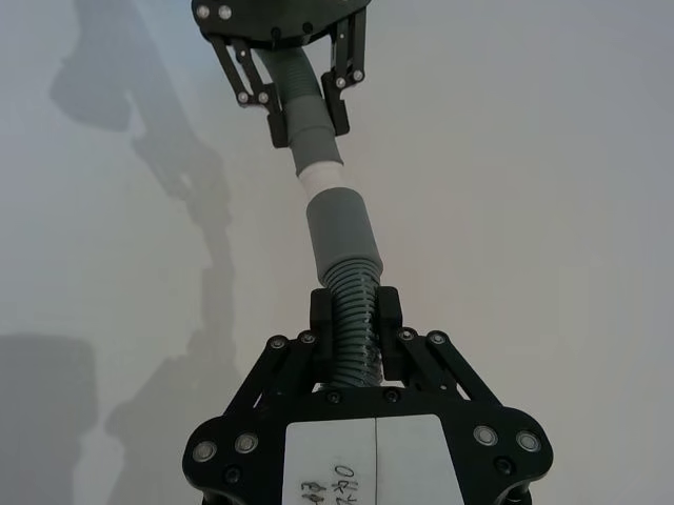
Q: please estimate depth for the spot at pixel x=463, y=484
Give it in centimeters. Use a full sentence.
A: Measured from the camera, the spot at pixel x=463, y=484 is 8.9 centimeters away.
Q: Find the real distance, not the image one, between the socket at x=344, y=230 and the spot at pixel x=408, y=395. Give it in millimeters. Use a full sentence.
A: In the real scene, the socket at x=344, y=230 and the spot at pixel x=408, y=395 are separated by 83 millimeters, point to point.
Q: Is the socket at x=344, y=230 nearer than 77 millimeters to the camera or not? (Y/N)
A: N.
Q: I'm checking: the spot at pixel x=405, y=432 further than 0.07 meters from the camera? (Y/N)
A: Y.
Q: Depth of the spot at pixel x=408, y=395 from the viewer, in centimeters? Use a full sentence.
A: The z-distance from the camera to the spot at pixel x=408, y=395 is 11.4 centimeters.
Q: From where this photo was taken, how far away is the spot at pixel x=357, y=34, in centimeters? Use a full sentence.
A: The distance from the camera to the spot at pixel x=357, y=34 is 19.3 centimeters.
